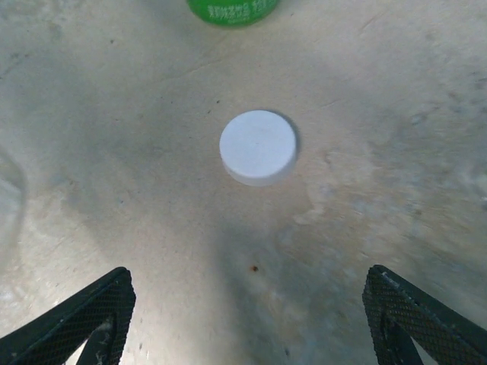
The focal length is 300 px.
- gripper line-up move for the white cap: Right: 0.2in, then up: 0.8in.
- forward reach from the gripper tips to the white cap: 3.0in.
